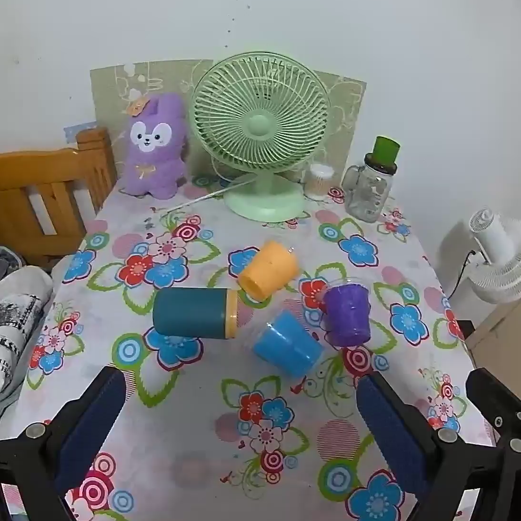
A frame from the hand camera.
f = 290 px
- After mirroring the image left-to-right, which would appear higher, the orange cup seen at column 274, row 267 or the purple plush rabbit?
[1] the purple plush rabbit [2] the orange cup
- 1
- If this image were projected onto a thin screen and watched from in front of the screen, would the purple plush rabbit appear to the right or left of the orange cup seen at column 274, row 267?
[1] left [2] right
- 1
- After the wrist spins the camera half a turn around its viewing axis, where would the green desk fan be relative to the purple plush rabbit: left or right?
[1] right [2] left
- 2
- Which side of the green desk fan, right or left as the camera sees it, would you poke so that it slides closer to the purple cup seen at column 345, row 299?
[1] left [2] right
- 1
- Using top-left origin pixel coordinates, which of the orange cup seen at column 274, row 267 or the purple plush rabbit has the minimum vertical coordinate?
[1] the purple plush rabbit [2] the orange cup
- 1
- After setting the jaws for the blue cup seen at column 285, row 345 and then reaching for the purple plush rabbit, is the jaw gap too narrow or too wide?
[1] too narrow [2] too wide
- 1
